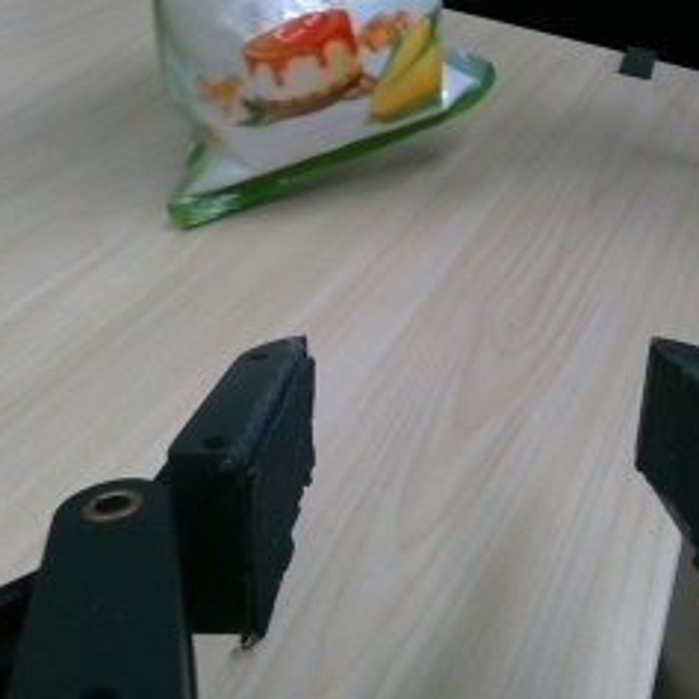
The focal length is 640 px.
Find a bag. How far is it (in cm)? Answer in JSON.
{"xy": [311, 75], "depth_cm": 24.7}
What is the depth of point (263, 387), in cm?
8.5
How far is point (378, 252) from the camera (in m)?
0.26
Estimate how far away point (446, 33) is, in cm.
43.6
